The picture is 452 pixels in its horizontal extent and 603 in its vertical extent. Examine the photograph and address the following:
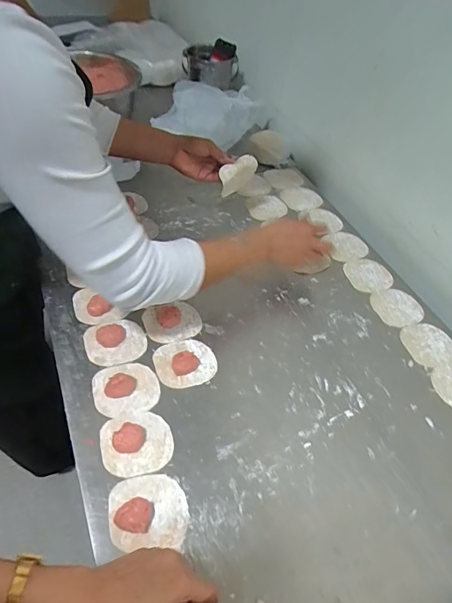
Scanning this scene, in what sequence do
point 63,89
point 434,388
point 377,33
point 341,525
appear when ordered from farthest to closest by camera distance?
point 377,33 > point 434,388 > point 341,525 > point 63,89

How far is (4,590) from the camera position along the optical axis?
0.315 m

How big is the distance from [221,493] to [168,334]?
243 mm

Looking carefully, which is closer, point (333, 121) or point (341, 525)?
point (341, 525)

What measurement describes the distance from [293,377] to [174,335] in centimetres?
19.0

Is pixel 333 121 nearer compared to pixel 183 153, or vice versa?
pixel 183 153

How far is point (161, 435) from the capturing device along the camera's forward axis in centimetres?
52.6

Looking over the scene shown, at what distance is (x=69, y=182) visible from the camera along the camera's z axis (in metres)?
0.398

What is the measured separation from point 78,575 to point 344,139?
109.2cm

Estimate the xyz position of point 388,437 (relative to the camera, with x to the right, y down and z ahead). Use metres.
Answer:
(0.218, 0.183, 0.549)

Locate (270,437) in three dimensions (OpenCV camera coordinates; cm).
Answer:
(5.9, 17.8, 53.6)

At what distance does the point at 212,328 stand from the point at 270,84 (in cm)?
75.8

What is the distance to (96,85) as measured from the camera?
0.975 m

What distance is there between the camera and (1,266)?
0.607m

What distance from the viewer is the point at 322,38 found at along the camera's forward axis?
101.6 centimetres

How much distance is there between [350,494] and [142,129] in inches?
25.05

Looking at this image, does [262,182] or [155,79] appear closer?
[262,182]

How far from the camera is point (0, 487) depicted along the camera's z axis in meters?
1.208

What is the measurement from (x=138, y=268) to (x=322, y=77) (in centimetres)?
85.4

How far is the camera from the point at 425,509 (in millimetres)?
493

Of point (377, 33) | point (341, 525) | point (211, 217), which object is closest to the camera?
point (341, 525)

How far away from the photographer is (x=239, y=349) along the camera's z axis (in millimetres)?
628

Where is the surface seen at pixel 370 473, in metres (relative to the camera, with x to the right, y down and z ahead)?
(0.182, 0.217, 0.516)
